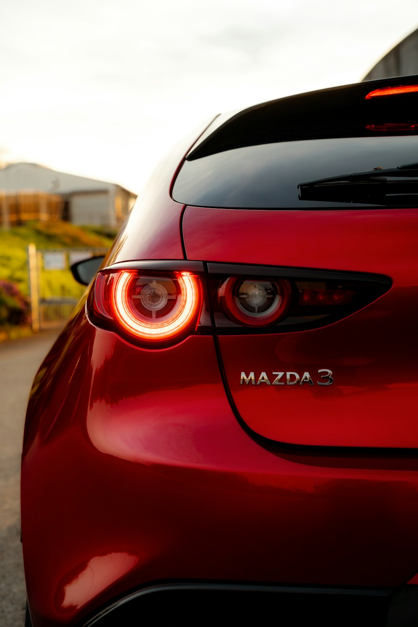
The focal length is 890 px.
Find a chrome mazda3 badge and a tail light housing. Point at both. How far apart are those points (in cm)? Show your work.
Chrome mazda3 badge: at (288, 378), depth ≈ 161.6 cm
Tail light housing: at (221, 300), depth ≈ 167.0 cm
Offset across the image ≈ 18.8 cm
Depth offset = 167.0 - 161.6 = 5.4 cm
Distance = √(offset across the image² + depth offset²) = √(18.8² + 5.4²) = 19.6 cm
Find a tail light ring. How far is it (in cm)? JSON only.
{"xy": [258, 284], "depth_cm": 165.9}
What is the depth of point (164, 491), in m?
1.613
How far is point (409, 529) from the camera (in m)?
1.558
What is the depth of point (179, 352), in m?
1.659
